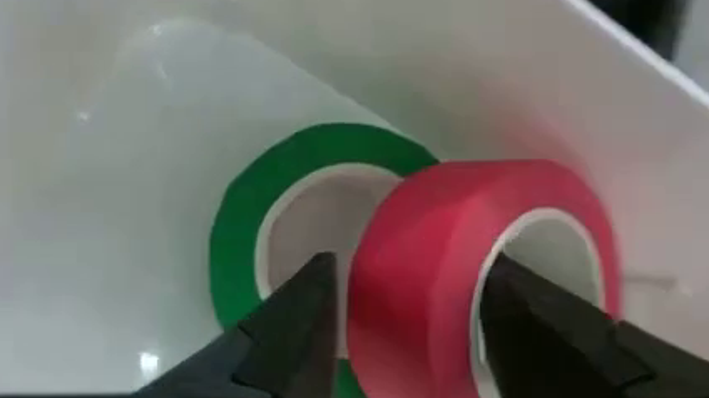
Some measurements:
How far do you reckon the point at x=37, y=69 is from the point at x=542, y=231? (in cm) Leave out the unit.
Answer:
12
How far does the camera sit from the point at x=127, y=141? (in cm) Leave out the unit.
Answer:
14
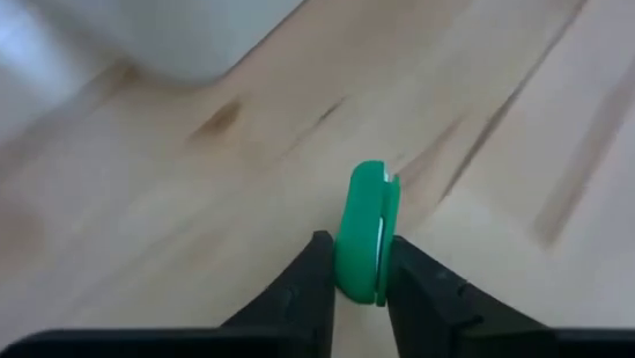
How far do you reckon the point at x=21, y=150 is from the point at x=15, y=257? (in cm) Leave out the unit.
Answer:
5
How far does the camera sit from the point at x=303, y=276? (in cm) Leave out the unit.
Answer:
8
